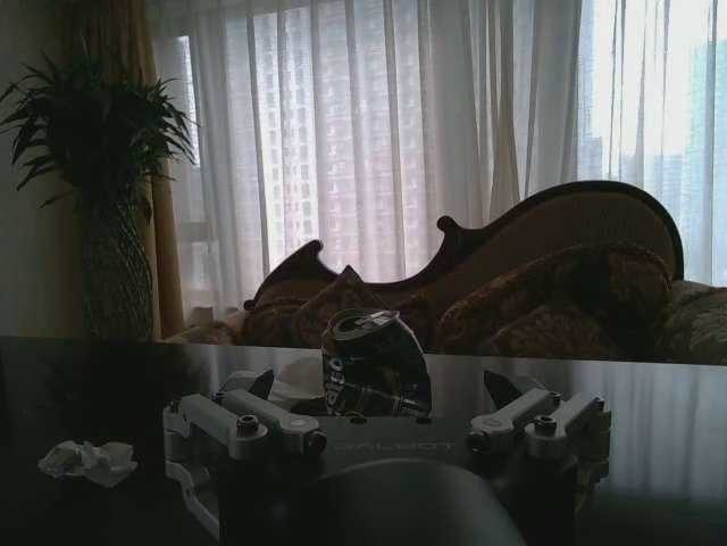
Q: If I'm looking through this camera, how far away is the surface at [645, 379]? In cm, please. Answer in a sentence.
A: From the lens, the surface at [645, 379] is about 41.4 cm away.
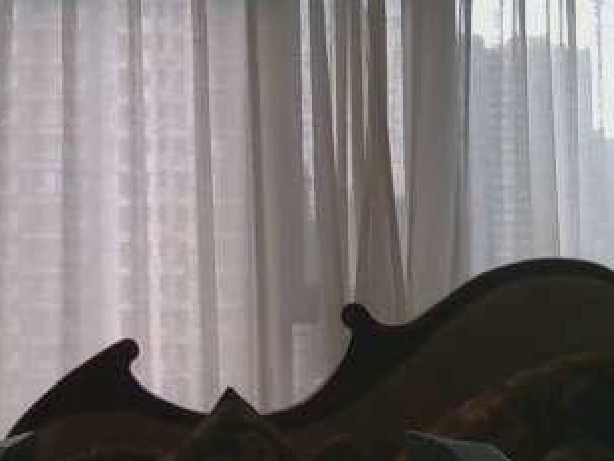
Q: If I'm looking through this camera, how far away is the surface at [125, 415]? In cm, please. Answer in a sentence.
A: From the lens, the surface at [125, 415] is about 175.2 cm away.
